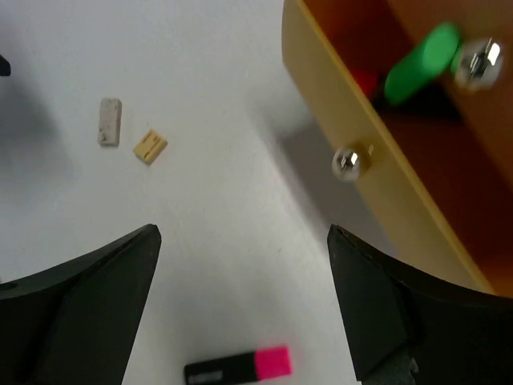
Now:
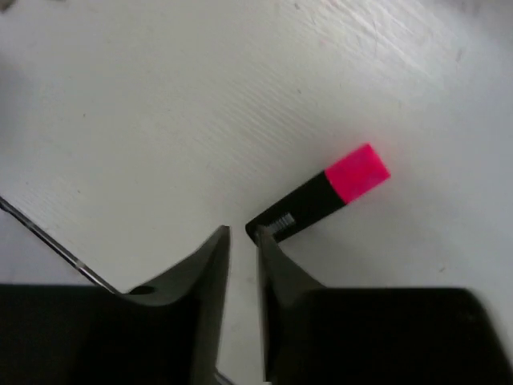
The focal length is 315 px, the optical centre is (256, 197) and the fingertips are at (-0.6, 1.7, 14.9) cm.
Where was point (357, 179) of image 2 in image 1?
[272, 366]
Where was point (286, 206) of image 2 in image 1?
[221, 365]
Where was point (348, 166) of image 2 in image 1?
[270, 356]
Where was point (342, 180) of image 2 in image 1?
[263, 363]
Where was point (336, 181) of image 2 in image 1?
[259, 361]
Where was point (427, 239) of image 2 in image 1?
out of view
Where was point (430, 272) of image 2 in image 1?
out of view
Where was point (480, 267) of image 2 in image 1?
out of view
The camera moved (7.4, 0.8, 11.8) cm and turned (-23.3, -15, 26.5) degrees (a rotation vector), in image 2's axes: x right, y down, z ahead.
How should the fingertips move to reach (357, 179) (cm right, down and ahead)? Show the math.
Match in image 1: (272, 366)
Lens distortion: small
Without the rotation = (272, 366) rotated by (23.3, 15, -26.5) degrees = (393, 192)
Parallax in x = 393 − 357 = 36 px
Pixels from centre = 393 − 256 = 137 px
Depth = (focal length × move right − pixels from centre × move ahead) / parallax = (315 × 7.4 − 137 × 11.8) / 36 = (2331 − 1616.6) / 36 = 714.4 / 36 = 19.8 cm
Right of the camera = (x − centre x) × depth / focal length = (357 − 256) × 19.8 / 315 = 6.3 cm
Down from the camera = (y − centre y) × depth / focal length = (179 − 197) × 19.8 / 315 = -1.1 cm
From the fingertips = (right, down, depth) − fingertips = (6.3, -1.1, 19.8) − (-0.6, 1.7, 14.9) = (6.9, -2.8, 4.9) cm
Between the fingers? no
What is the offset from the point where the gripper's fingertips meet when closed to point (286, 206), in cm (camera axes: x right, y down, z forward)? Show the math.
Match in image 1: (221, 365)
Lens distortion: small
Without the rotation = (221, 365) rotated by (23.3, 15, -26.5) degrees = (346, 209)
Parallax in x = 346 − 286 = 60 px
Pixels from centre = 346 − 256 = 90 px
Depth = (focal length × move right − pixels from centre × move ahead) / parallax = (315 × 7.4 − 90 × 11.8) / 60 = (2331 − 1062) / 60 = 1269 / 60 = 21.1 cm
Right of the camera = (x − centre x) × depth / focal length = (286 − 256) × 21.1 / 315 = 2.0 cm
Down from the camera = (y − centre y) × depth / focal length = (206 − 197) × 21.1 / 315 = 0.6 cm
From the fingertips = (right, down, depth) − fingertips = (2.0, 0.6, 21.1) − (-0.6, 1.7, 14.9) = (2.6, -1.1, 6.2) cm
Between the fingers? no
